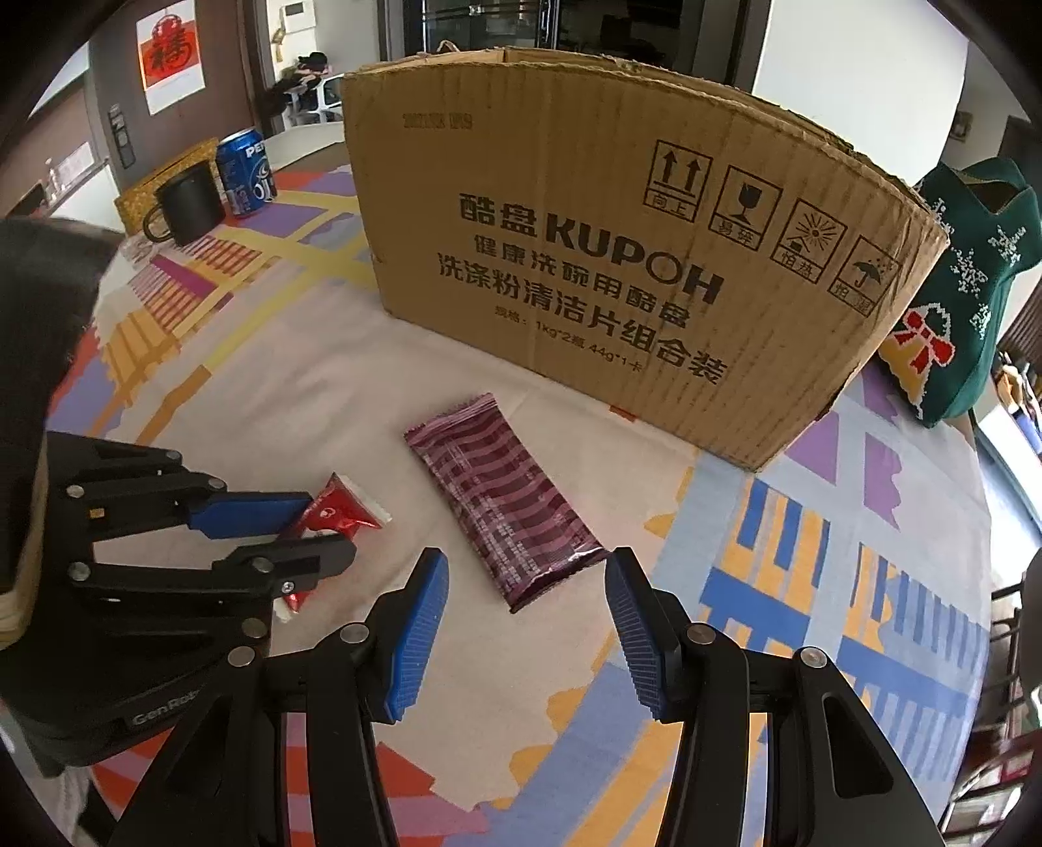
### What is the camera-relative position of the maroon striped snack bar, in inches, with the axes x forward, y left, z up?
6.1, 0.0, -1.3

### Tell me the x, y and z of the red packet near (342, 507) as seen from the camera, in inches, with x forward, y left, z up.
5.8, 2.9, -0.9

